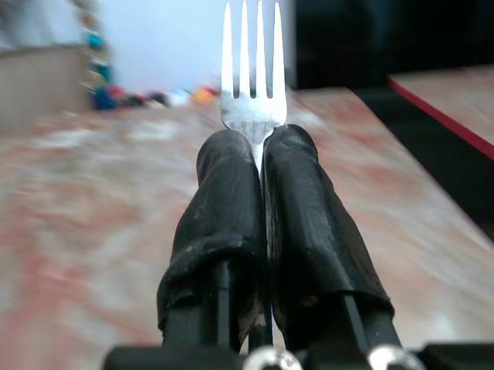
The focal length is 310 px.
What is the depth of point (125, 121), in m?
0.813
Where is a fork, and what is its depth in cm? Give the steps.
Position in the image: (255, 116)
Edge pixels: (221, 87), (284, 87)
Apparent span = 284 - 221 = 63 px
Actual span ≈ 2.2 cm
Distance from the camera = focal length * actual span / apparent span = 310 * 2.2 / 63 = 10.8 cm
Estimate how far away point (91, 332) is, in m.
0.239
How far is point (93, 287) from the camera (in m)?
0.281
